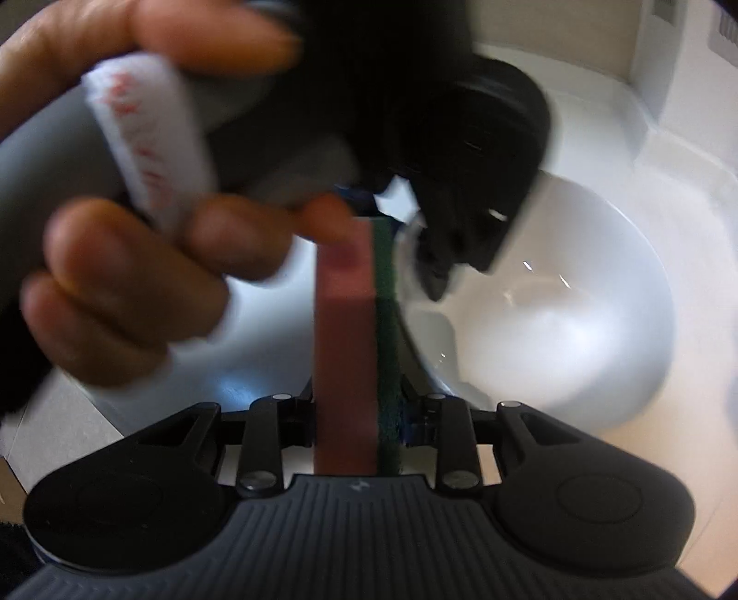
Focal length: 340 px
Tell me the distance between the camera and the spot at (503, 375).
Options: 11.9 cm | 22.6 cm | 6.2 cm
22.6 cm
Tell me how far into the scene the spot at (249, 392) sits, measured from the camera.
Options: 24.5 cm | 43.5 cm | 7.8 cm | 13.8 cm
24.5 cm
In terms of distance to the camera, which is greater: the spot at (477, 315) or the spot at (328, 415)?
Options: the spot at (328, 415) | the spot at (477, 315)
the spot at (477, 315)
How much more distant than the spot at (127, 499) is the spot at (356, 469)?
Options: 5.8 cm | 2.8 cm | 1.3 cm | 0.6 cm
5.8 cm
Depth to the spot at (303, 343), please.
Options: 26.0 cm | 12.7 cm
26.0 cm
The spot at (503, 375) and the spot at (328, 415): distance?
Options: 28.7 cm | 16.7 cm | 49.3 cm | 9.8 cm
16.7 cm
